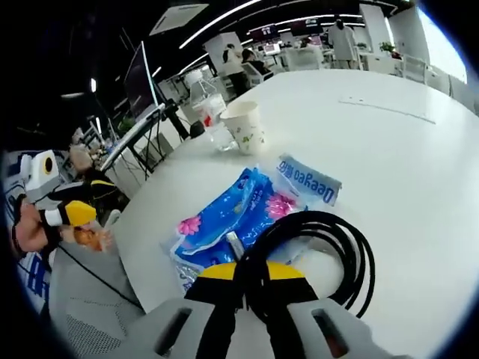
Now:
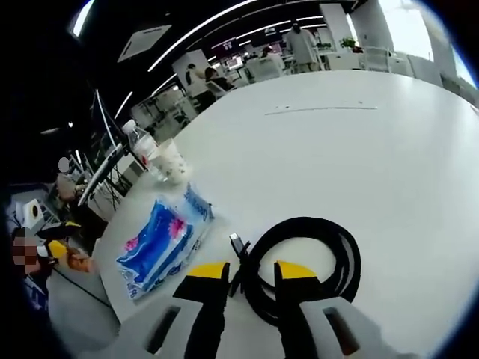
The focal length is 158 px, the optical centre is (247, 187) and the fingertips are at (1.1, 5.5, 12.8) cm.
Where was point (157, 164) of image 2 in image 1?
[233, 127]
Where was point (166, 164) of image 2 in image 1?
[247, 127]
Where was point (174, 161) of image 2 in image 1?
[258, 126]
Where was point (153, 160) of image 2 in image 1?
[229, 120]
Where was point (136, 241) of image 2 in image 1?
[198, 218]
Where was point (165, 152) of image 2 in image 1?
[249, 113]
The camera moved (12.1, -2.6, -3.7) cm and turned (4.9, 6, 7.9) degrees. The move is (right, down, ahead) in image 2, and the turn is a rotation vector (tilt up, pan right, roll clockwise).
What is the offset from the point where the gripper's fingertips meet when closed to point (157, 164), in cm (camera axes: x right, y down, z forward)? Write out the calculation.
In image 1: (233, 127)
Lens distortion: too large to triangulate
Depth ≈ 27.5 cm
Right of the camera ≈ -17.7 cm
Down from the camera ≈ -4.4 cm
From the fingertips = (right, down, depth) − fingertips = (-17.7, -4.4, 27.5) − (1.1, 5.5, 12.8) = (-18.8, -9.9, 14.7) cm
Would closing now pinch that exact spot? no
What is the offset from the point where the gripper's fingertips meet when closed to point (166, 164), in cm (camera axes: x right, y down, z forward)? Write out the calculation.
In image 1: (247, 127)
Lens distortion: too large to triangulate
Depth ≈ 27.6 cm
Right of the camera ≈ -15.6 cm
Down from the camera ≈ -4.5 cm
From the fingertips = (right, down, depth) − fingertips = (-15.6, -4.5, 27.6) − (1.1, 5.5, 12.8) = (-16.7, -10.0, 14.8) cm
Would closing now pinch that exact spot? no
